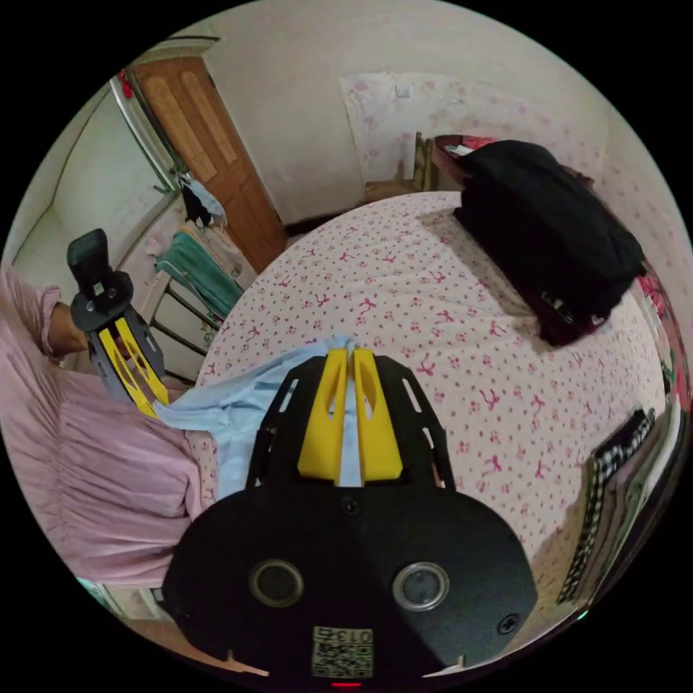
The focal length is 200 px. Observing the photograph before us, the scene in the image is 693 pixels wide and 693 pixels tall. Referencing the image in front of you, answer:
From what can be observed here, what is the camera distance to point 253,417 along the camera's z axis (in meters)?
0.27

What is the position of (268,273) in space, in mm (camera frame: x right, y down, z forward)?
(-178, -177, 414)

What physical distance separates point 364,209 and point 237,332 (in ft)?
1.43

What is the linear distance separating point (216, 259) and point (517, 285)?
977 millimetres

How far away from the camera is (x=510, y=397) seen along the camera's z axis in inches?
8.89

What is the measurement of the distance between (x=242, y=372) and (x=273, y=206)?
1.90 metres

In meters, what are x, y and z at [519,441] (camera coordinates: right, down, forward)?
(0.235, 0.122, 0.200)

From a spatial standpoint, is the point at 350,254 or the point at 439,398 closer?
the point at 439,398

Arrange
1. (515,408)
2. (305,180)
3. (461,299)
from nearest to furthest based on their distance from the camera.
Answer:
(515,408)
(461,299)
(305,180)

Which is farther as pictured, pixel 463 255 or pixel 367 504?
pixel 463 255

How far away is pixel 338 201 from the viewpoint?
4.889 feet

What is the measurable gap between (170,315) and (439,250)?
817 millimetres

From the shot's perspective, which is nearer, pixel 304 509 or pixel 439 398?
pixel 304 509

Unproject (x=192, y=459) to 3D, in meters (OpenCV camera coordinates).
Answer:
(-0.285, 0.196, 0.273)

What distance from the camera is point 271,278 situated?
1.326ft

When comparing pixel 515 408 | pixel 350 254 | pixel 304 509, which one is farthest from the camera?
pixel 350 254

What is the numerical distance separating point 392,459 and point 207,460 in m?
0.36

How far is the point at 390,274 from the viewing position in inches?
13.58

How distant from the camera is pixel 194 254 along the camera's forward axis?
0.57 m

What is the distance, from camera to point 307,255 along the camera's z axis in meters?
0.41

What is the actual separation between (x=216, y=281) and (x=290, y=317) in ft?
1.96

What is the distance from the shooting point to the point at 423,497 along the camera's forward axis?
4.6 centimetres

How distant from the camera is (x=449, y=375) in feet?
0.84
